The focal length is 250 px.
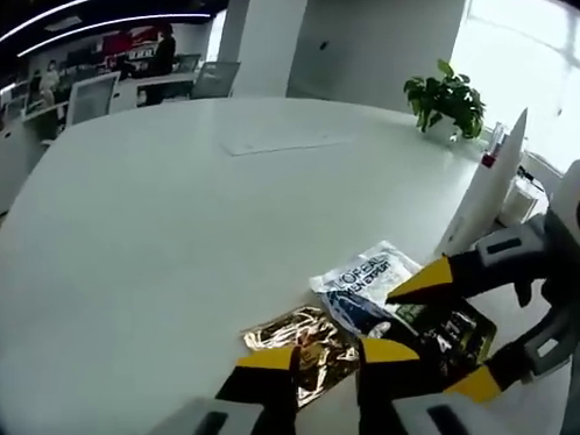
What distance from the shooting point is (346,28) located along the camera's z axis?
7.709ft

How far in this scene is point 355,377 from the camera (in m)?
0.131

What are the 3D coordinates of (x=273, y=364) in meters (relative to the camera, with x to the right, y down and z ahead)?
(-0.008, 0.057, 0.084)

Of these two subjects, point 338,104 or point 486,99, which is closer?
point 338,104

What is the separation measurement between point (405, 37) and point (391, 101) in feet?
2.604

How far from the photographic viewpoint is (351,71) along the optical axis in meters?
2.526

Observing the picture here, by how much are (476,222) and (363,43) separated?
3023 millimetres

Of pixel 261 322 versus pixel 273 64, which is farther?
pixel 273 64

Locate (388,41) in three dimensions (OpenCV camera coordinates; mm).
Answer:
(992, -1982, 2045)

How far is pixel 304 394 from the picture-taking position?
12.0 cm

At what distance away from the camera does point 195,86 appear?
1839mm

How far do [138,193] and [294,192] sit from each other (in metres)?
0.207

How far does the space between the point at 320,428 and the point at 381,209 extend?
26.6 cm

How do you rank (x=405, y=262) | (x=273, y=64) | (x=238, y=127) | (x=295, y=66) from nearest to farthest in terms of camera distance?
(x=405, y=262), (x=238, y=127), (x=273, y=64), (x=295, y=66)

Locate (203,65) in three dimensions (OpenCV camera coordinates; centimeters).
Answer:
(-82.8, -134.9, 180.8)

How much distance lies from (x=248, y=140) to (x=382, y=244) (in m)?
0.335

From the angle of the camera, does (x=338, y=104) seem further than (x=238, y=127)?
Yes

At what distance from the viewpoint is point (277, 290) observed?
0.188m

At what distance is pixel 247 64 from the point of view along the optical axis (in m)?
2.301

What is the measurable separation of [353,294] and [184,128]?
1.649ft

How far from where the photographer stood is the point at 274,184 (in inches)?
12.82

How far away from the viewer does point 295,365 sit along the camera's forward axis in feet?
0.285

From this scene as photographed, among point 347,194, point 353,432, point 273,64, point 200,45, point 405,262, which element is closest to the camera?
point 353,432
